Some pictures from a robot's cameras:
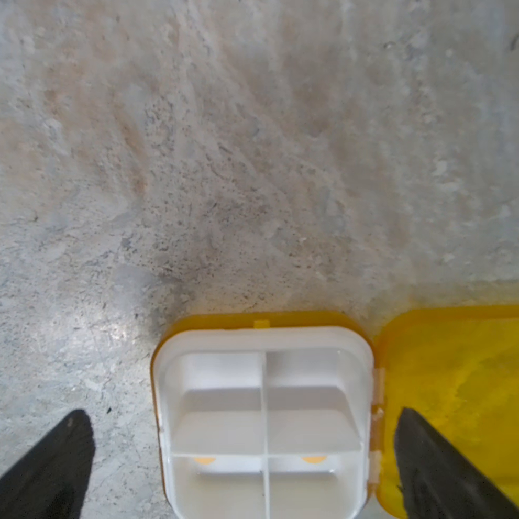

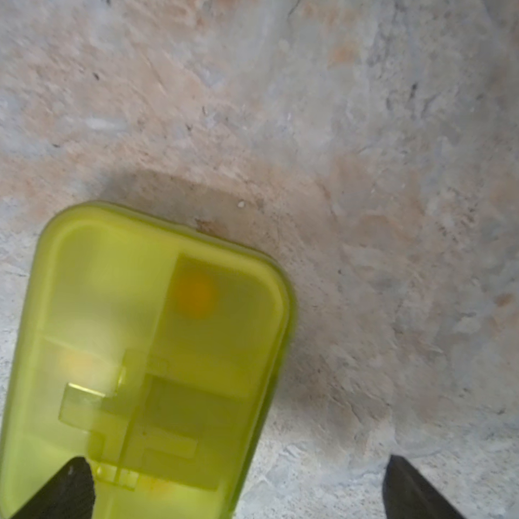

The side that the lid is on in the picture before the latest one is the right.
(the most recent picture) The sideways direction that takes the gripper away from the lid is right.
